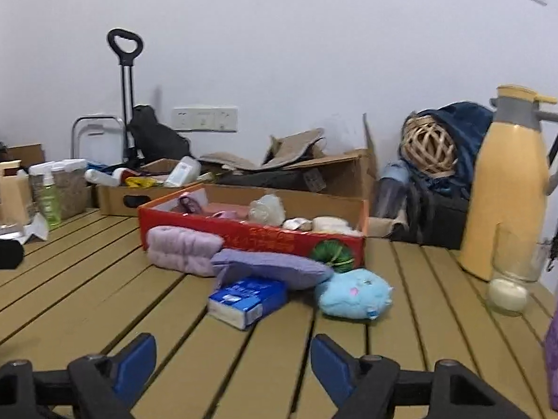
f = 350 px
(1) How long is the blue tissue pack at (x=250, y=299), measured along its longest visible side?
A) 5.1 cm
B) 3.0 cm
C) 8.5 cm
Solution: C
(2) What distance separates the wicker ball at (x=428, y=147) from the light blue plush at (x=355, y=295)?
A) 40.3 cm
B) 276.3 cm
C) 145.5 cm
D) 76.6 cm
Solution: D
